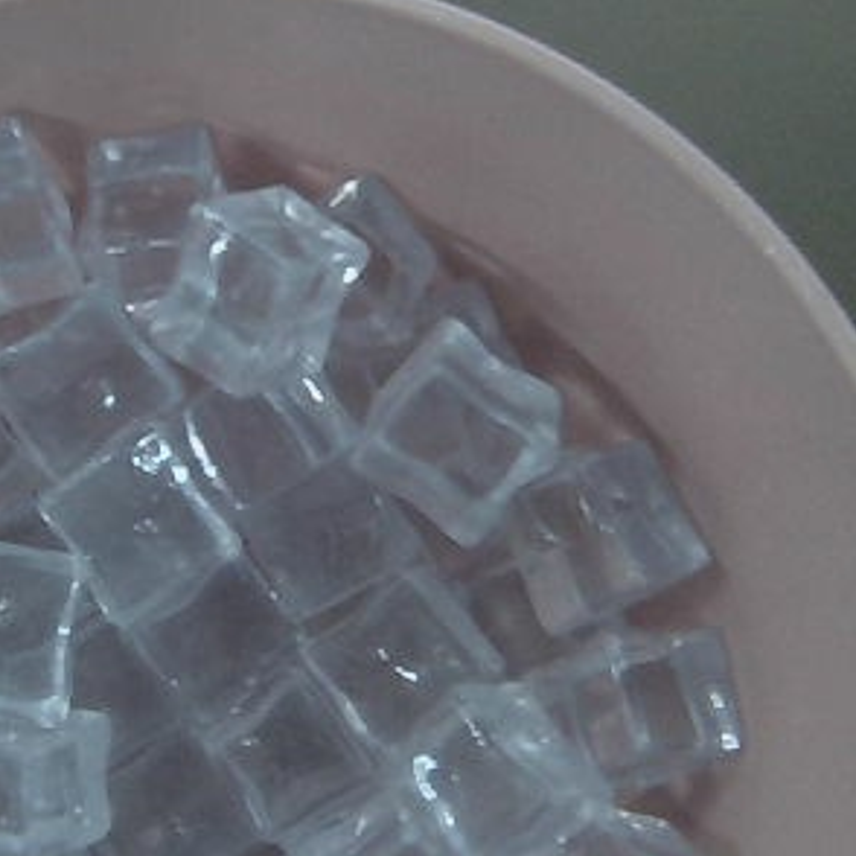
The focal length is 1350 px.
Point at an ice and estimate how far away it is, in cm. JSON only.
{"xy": [269, 266], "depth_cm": 19.1}
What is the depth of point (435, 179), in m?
0.20
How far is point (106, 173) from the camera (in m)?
0.21
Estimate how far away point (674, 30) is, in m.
0.28
